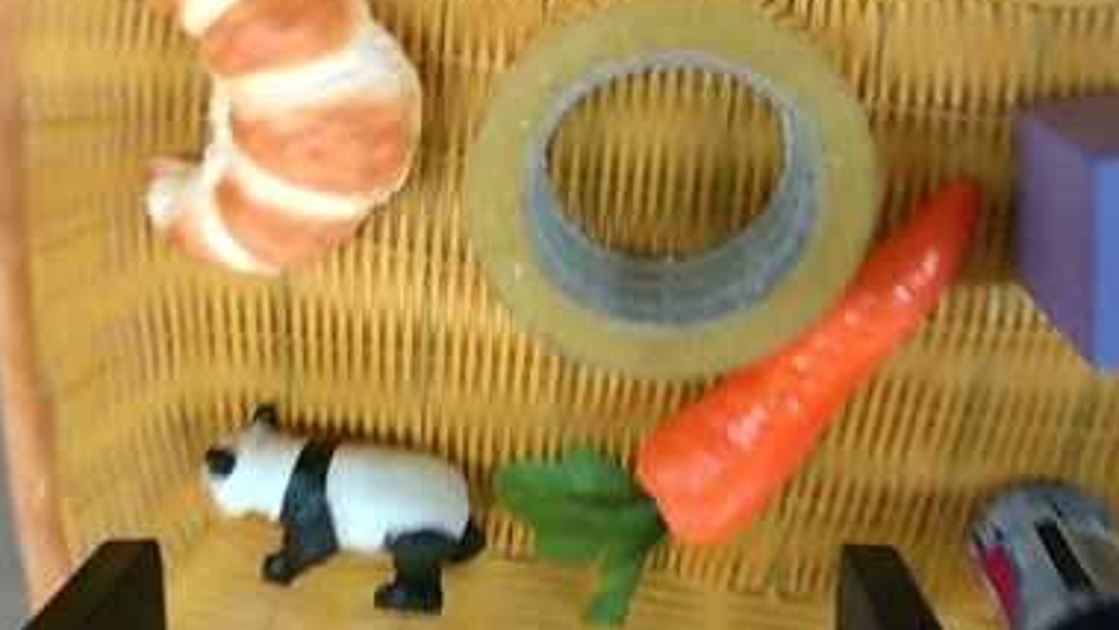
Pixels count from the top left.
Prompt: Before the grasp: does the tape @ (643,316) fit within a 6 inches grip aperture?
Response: Yes

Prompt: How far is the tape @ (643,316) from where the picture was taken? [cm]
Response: Around 33.2 centimeters

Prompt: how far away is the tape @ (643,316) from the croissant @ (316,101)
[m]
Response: Around 0.111 meters

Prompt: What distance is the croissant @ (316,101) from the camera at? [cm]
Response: Around 30.7 centimeters

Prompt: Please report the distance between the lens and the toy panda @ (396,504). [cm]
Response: Around 36.7 centimeters

